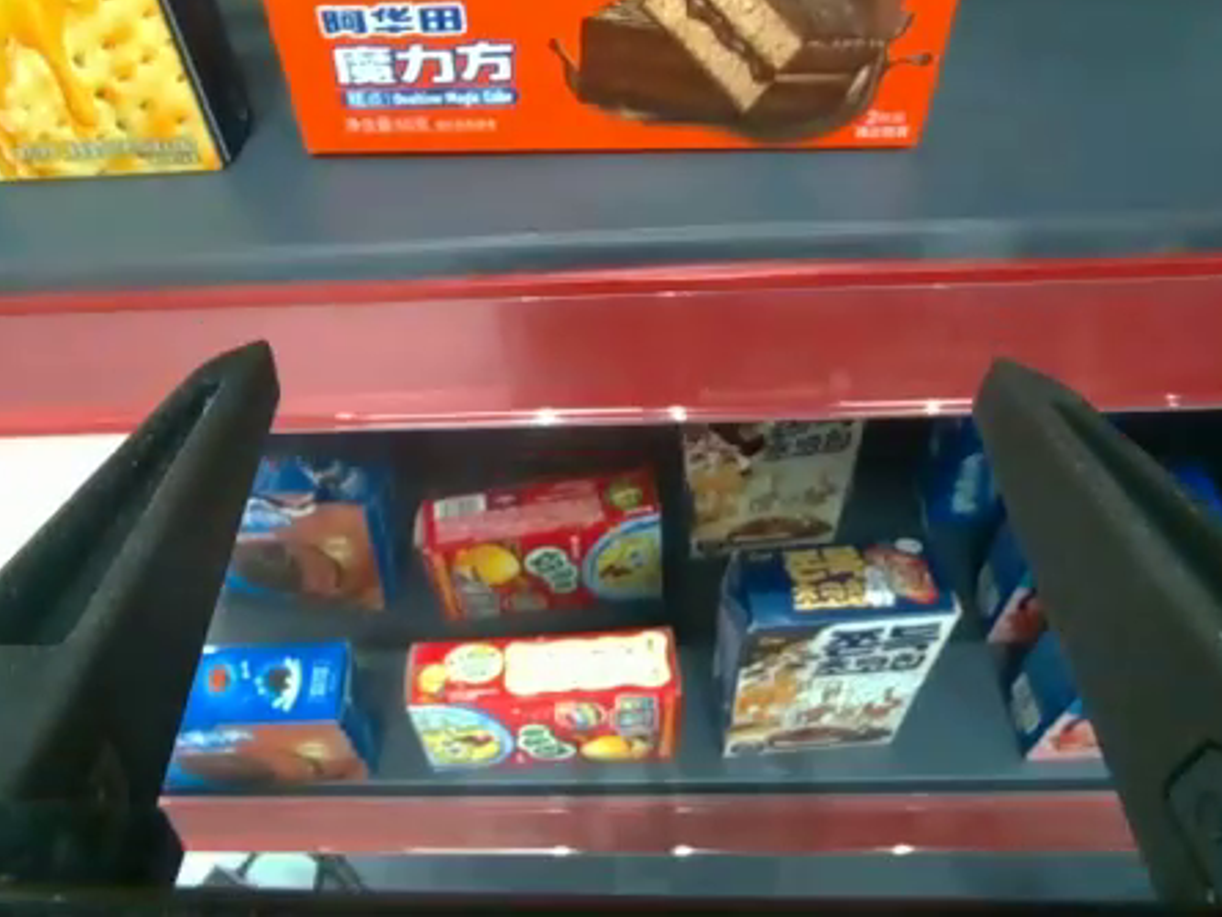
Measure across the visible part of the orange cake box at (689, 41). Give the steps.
Physical span ≈ 16.5 cm
Edge pixels: (275, 41), (946, 41)
Span in pixels = 946 - 275 = 671 px
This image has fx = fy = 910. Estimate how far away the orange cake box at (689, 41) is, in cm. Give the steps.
Distance = focal length * physical span / span in pixels = 910 * 16.5 / 671 = 22.4 cm
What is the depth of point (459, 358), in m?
0.223
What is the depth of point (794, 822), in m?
0.492
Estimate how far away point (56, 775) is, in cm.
7.1
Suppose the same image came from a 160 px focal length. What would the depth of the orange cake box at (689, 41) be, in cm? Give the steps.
Distance = focal length * physical span / span in pixels = 160 * 16.5 / 671 = 3.9 cm
